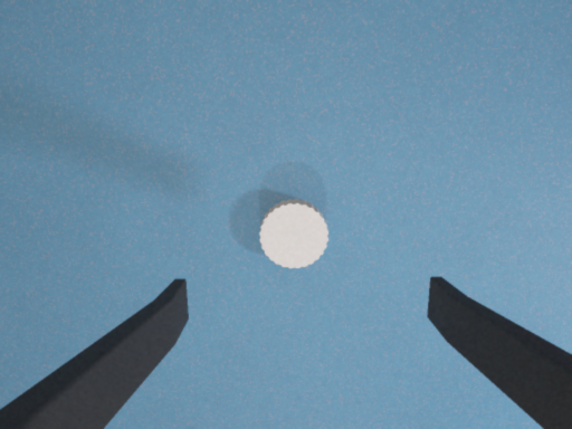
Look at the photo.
- What's the camera's distance to the cap at x=294, y=234 in inches? Say it as you would aloud.
- Nine inches
- What's the camera's distance to the point at x=245, y=165 in inches? Say it as you would aloud.
- Nine inches
- What's the camera's distance to the point at x=216, y=350 in inches? Say it as you would aloud.
- Ten inches
